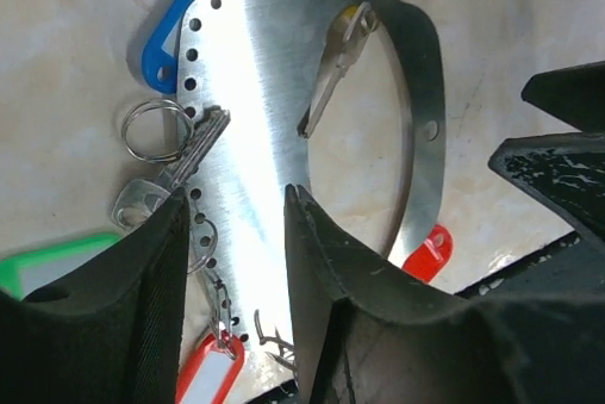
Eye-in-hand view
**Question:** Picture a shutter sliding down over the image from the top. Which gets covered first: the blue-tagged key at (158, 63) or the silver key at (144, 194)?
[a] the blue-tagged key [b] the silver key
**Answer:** a

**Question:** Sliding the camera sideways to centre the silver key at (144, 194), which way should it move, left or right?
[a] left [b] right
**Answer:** a

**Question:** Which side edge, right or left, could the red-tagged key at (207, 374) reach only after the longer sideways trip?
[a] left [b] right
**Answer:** b

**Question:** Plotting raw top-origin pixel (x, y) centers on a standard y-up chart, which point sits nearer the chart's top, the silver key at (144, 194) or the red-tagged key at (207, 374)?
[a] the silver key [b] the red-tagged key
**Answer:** b

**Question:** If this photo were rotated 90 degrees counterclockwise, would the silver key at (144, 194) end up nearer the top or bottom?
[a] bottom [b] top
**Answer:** a

